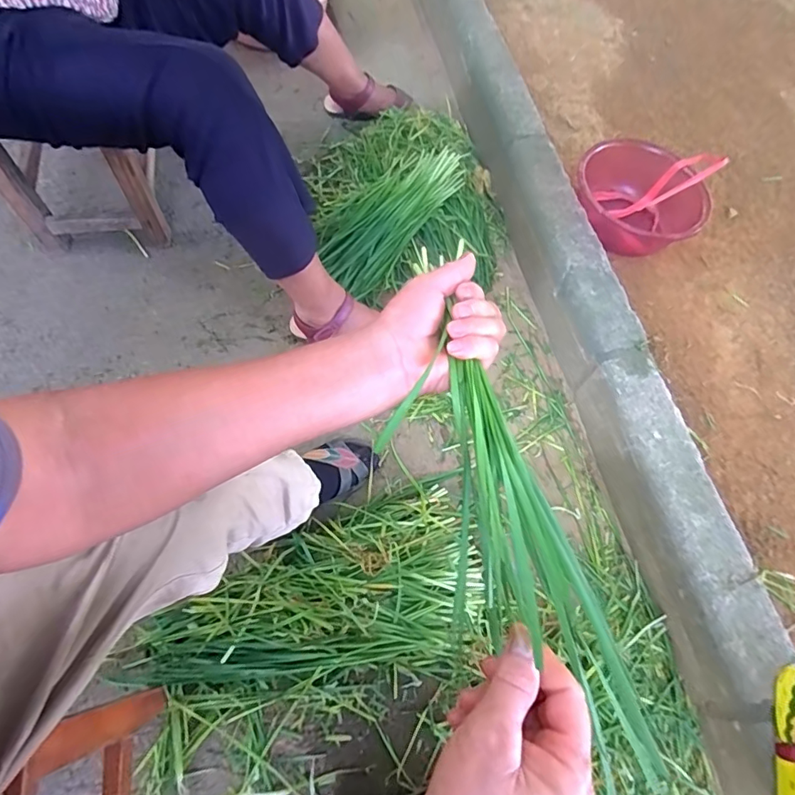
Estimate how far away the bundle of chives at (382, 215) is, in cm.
100.2
